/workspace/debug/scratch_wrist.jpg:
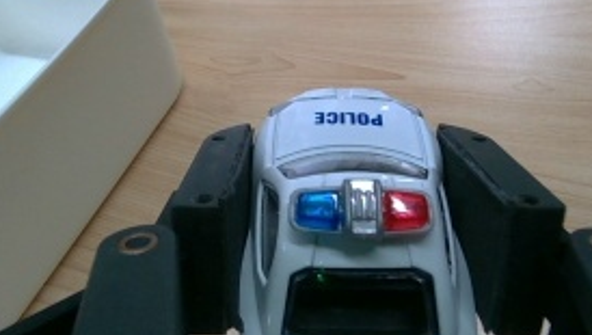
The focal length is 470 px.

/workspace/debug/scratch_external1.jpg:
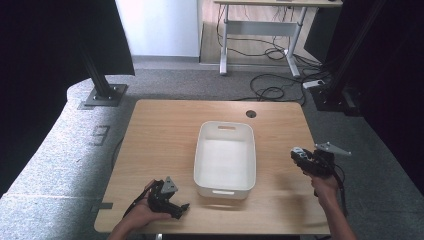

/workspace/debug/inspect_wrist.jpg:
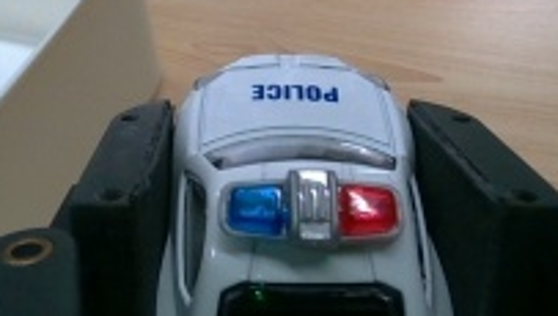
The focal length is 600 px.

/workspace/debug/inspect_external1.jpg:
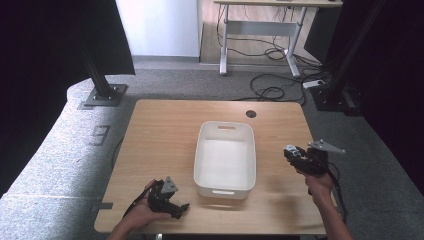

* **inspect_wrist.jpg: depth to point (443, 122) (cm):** 9.3
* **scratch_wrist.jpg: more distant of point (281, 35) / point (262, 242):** point (281, 35)
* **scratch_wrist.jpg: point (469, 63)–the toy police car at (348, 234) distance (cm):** 24.4
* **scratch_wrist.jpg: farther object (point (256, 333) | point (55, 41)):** point (55, 41)
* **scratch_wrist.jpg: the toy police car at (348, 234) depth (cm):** 7.5
